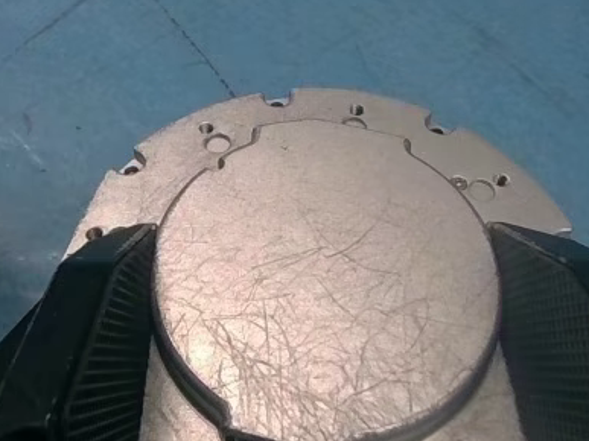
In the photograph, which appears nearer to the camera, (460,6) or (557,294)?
(557,294)

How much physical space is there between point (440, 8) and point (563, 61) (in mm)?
45

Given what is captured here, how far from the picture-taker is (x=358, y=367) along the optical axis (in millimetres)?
90

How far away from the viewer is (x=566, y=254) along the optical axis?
84mm

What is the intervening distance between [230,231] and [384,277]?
0.086 ft

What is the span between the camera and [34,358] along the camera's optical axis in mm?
65

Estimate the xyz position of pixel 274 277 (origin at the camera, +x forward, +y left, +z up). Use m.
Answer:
(0.097, 0.003, -0.009)

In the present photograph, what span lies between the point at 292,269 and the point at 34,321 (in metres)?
0.042

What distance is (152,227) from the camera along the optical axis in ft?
0.327

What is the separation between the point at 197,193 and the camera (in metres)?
0.106

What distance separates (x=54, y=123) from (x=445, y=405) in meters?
0.126

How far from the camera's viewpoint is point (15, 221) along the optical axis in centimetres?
14.2

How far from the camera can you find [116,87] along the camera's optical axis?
6.75 inches

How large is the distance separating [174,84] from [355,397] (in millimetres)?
118

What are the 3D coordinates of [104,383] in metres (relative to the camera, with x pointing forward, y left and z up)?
(0.071, 0.023, -0.019)

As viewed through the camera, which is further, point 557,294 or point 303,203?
point 303,203

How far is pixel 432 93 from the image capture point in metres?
0.185

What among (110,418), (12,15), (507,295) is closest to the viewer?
(110,418)

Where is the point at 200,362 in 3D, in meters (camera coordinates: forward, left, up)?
(0.088, 0.014, -0.021)

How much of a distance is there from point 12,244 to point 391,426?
0.325 ft

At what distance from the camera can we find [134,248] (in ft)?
0.287

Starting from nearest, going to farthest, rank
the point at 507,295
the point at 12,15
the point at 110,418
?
the point at 110,418 < the point at 507,295 < the point at 12,15
